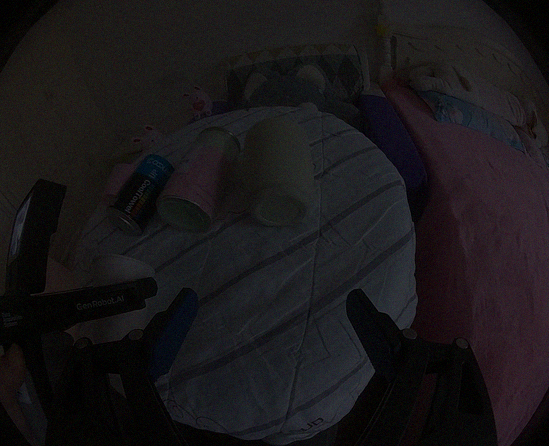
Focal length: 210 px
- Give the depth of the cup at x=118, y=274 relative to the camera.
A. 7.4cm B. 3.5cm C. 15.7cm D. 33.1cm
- C
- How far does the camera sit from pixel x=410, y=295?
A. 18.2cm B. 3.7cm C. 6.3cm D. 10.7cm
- A
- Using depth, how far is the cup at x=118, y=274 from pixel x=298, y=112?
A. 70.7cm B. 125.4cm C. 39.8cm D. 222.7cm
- C
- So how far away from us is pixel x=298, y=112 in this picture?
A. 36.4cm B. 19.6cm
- A
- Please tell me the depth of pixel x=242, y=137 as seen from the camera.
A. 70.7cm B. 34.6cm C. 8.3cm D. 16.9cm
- B
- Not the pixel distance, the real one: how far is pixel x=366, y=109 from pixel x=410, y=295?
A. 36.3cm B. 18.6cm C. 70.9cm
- C
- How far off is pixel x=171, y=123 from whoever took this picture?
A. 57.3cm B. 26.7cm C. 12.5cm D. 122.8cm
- D
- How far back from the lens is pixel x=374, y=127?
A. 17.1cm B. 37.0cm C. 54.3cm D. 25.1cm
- C
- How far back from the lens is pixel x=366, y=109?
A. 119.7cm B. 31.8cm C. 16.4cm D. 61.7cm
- D
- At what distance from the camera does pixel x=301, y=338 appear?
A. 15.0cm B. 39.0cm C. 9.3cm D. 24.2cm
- A
